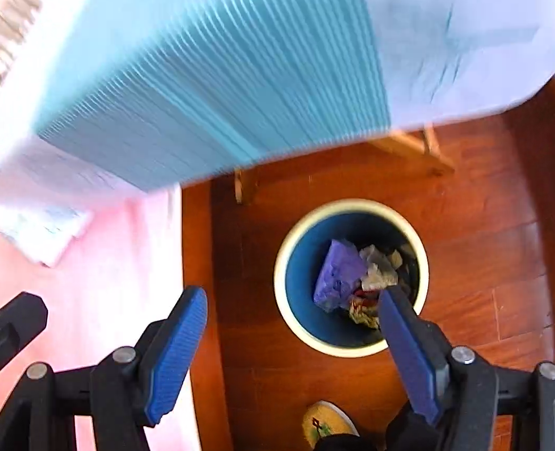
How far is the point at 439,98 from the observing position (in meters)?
0.179

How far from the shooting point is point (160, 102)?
16.8 cm

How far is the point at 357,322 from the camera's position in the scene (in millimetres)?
620

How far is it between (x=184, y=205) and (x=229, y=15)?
542 millimetres

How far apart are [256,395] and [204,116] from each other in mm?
759

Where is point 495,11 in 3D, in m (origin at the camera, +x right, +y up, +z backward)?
(0.105, 0.102, -0.102)

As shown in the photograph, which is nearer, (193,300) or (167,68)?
(193,300)

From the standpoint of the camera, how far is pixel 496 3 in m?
0.098

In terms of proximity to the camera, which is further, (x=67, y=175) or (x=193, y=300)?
(x=67, y=175)

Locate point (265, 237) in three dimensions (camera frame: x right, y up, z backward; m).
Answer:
(-0.031, -0.030, -0.824)

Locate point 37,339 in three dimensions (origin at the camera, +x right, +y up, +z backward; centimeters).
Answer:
(-34.6, -16.9, -34.7)

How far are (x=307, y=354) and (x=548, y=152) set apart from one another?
780mm

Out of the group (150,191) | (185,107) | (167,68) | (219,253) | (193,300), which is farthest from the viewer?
(219,253)

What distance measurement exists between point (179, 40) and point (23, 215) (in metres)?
0.341

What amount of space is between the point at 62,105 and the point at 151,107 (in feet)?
0.213

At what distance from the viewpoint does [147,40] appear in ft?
0.430

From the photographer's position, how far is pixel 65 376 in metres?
0.067

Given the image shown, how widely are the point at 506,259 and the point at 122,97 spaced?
74.9cm

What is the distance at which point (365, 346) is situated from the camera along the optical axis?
0.456 metres

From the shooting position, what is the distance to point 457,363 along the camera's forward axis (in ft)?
0.228

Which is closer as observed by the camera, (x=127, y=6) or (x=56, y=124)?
(x=127, y=6)

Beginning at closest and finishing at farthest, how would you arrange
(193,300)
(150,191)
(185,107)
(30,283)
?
(193,300) → (185,107) → (150,191) → (30,283)

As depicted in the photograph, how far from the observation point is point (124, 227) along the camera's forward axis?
446 millimetres
